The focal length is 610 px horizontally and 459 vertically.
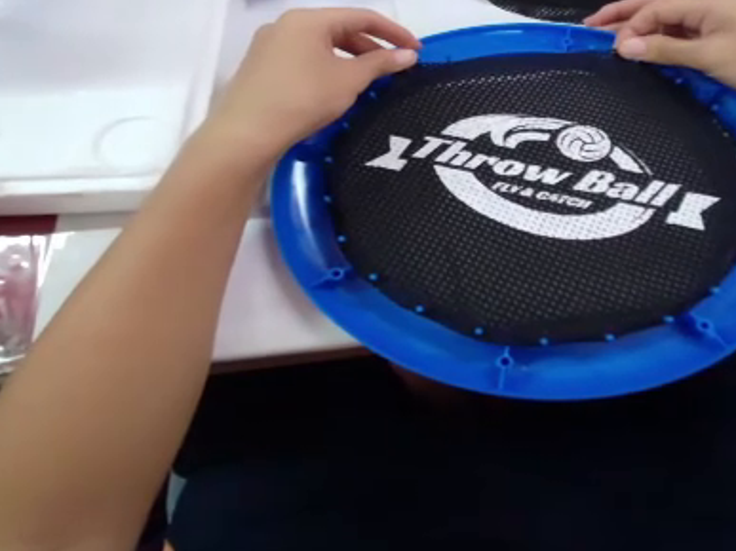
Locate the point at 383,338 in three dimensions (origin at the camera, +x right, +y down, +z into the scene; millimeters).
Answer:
(9, 39, 322)

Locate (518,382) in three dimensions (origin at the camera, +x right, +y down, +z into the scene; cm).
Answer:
(7.3, 6.6, 31.1)

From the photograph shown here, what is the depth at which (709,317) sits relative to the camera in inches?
11.80

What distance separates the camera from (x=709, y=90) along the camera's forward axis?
1.088ft

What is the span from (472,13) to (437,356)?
30.2 centimetres

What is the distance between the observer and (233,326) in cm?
36.1

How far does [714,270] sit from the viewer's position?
0.301 m

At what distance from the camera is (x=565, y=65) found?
341mm

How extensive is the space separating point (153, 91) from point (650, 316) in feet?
1.023

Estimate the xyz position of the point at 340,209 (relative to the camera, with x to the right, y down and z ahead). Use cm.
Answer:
(-1.5, -4.7, 33.6)

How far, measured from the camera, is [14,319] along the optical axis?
37.9 centimetres

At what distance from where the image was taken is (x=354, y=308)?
32.5cm

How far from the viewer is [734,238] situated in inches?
11.90

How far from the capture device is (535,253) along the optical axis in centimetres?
31.5
